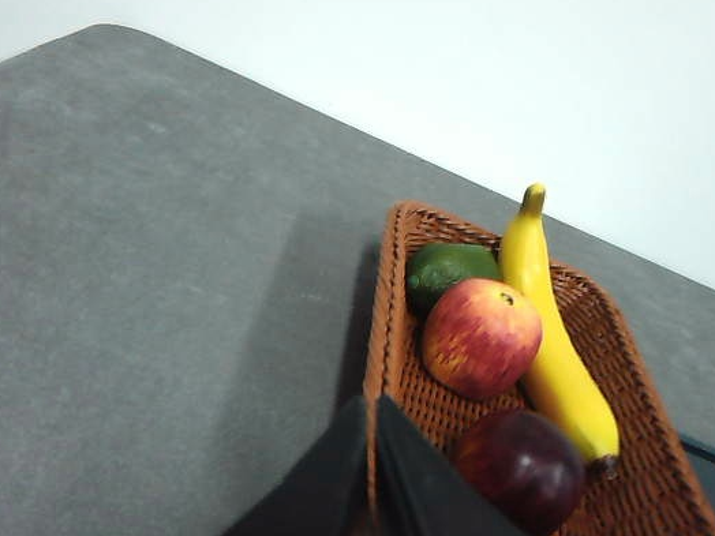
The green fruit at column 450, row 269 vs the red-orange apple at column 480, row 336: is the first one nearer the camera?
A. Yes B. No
B
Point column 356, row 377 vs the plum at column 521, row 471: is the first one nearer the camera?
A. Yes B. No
B
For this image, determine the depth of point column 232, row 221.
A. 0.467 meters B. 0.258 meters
A
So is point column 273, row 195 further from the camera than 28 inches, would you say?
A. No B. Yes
A
